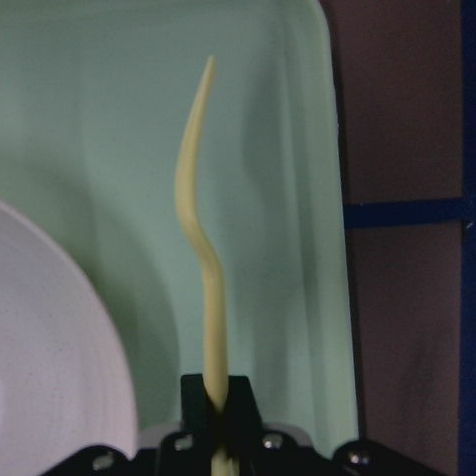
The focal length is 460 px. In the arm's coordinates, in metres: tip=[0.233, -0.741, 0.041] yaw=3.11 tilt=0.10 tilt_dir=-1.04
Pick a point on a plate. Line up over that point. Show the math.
Plate: at (12, 379)
Spot straight below the gripper: (214, 405)
Gap right in the picture ≈ -0.085 m
Gap up in the picture ≈ -0.001 m
Picture right, in the arm's axes = (cos(yaw), sin(yaw)) = (cos(3.11), sin(3.11)) = (-1.000, 0.032)
Picture up, in the arm's axes = (-sin(yaw), cos(yaw)) = (-0.032, -1.000)
Move = gap right × picture right + gap up × picture up = -0.085 × (-1.000, 0.032) + (-0.001) × (-0.032, -1.000) = (0.085, -0.002) m
New position = tip + move = (0.233, -0.741) + (0.085, -0.002) = (0.318, -0.743) m
Length of the move = √(0.085² + (-0.002)²) = 0.085 m
Already lined up (within 0.02 m)? 0.085 ≥ 0.02, so no
